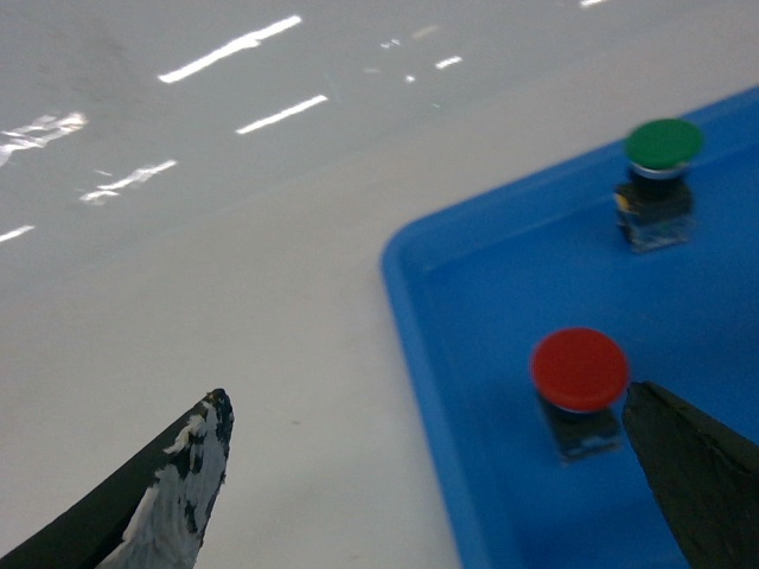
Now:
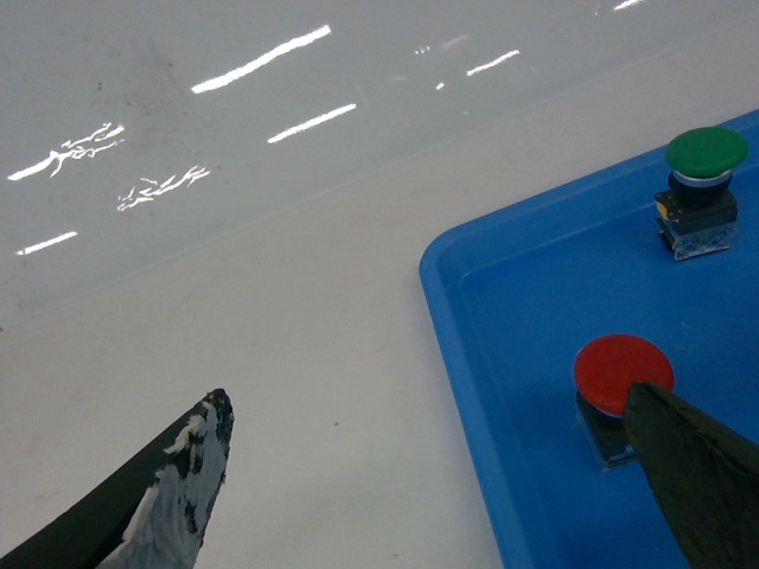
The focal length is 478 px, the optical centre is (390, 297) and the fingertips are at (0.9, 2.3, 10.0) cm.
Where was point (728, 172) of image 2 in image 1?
[684, 165]
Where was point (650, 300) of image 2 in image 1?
[610, 293]
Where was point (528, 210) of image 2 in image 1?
[491, 202]
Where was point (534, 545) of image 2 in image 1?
[491, 543]
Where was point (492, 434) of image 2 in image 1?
[451, 431]
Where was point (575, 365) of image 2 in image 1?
[532, 360]
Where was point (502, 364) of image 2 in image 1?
[463, 359]
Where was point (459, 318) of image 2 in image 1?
[420, 312]
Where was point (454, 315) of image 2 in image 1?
[414, 310]
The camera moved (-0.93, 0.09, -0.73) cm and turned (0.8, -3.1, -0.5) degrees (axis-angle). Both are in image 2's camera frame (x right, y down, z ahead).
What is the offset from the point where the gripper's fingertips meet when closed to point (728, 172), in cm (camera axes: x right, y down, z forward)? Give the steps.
Same point in image 1: (684, 165)
Lens distortion: small
With the camera's turn undone = (684, 165) rotated by (-0.8, 3.1, 0.5) degrees = (721, 170)
Shift in x = 721 - 728 = -7 px, too small to triangulate
Depth by eye ≈ 25.1 cm
Right of the camera ≈ 18.0 cm
Down from the camera ≈ -6.7 cm
Offset = (right, down, depth) - fingertips = (18.0, -6.7, 25.1) - (0.9, 2.3, 10.0) = (17.1, -9.0, 15.1) cm
Would the fingertips close on that exact spot? no
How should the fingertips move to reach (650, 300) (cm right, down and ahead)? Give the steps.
Same point in image 1: (610, 293)
Lens distortion: small
With the camera's turn undone = (610, 293) rotated by (-0.8, 3.1, 0.5) degrees = (642, 302)
Shift in x = 642 - 650 = -8 px, too small to triangulate
Depth by eye ≈ 29.2 cm
Right of the camera = (x - centre x) · depth / focal length = (650 - 390) · 29.2 / 478 = 15.9 cm
Down from the camera = (y - centre y) · depth / focal length = (300 - 297) · 29.2 / 478 = 0.2 cm
Offset = (right, down, depth) - fingertips = (15.9, 0.2, 29.2) - (0.9, 2.3, 10.0) = (15.0, -2.1, 19.2) cm
Would the fingertips close on that exact spot? no
